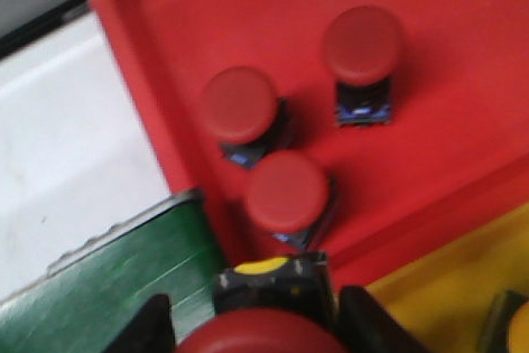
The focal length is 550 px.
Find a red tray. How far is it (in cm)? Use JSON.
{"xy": [504, 8], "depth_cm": 32.2}
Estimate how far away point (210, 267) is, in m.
0.26
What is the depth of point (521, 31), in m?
0.32
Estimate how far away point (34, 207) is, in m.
0.36
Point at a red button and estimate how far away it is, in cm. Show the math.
Position in the image: (364, 38)
Edges: (324, 46), (402, 46)
Apparent size = 402 - 324 = 78 px
Physical size: about 3.6 cm
Distance from the camera = focal length * physical size / apparent size = 550 * 3.6 / 78 = 25.4 cm
